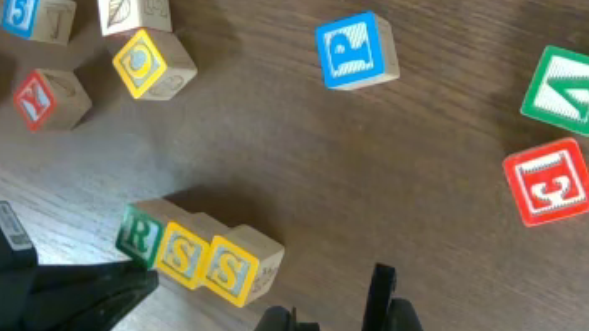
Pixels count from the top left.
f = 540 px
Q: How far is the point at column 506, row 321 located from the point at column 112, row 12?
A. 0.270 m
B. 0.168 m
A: A
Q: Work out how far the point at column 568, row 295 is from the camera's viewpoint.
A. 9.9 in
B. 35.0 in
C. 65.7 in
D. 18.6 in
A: A
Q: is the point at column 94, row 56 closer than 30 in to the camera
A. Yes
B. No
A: A
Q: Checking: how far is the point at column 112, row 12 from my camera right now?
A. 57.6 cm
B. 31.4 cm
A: B
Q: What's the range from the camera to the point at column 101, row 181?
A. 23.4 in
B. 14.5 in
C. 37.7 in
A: B
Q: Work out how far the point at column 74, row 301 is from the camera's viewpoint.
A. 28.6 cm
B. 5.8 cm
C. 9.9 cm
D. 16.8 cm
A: A
